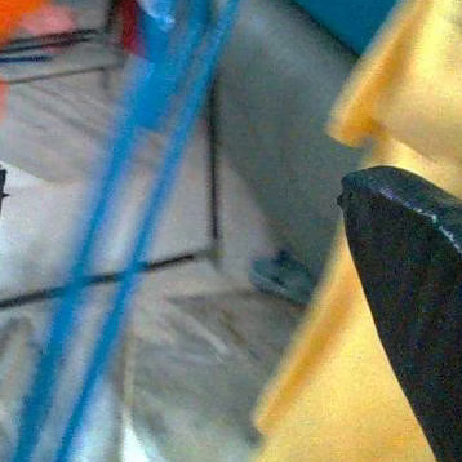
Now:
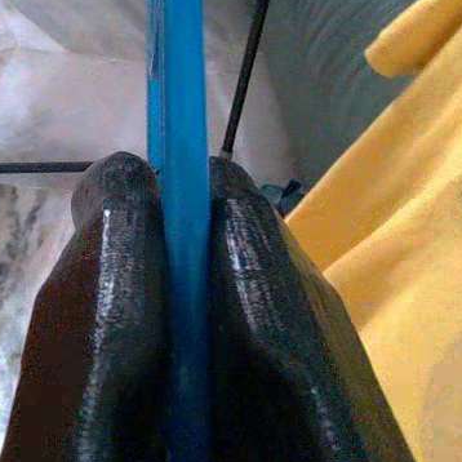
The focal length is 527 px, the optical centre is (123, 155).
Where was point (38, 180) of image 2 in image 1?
[48, 306]
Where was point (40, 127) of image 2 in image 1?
[39, 256]
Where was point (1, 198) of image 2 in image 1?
[18, 332]
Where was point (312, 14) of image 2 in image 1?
[258, 103]
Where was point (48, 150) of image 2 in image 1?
[52, 276]
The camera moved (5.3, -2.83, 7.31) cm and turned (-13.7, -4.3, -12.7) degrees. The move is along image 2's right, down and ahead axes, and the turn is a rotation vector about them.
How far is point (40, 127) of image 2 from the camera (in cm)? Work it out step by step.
Same point in image 1: (39, 256)
Lens distortion: small
Without the rotation = (39, 256) rotated by (13.7, 4.3, 12.7) degrees = (74, 113)
Shift in x = 74 − 40 = 34 px
Pixels from centre = 74 − 123 = -49 px
Depth = (focal length × move right − pixels from centre × move ahead) ÷ shift = (527 × 5.3 − (-49) × 7.31) ÷ 34 = (2793.1 − (-358.19)) ÷ 34 = 3151.29 ÷ 34 = 92.7 cm
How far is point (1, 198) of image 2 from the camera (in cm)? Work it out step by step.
Same point in image 1: (18, 332)
Lens distortion: small
Without the rotation = (18, 332) rotated by (13.7, 4.3, 12.7) degrees = (41, 178)
Shift in x = 41 − 1 = 40 px
Pixels from centre = 41 − 123 = -82 px
Depth = (focal length × move right − pixels from centre × move ahead) ÷ shift = (527 × 5.3 − (-82) × 7.31) ÷ 40 = (2793.1 − (-599.42)) ÷ 40 = 3392.52 ÷ 40 = 84.8 cm
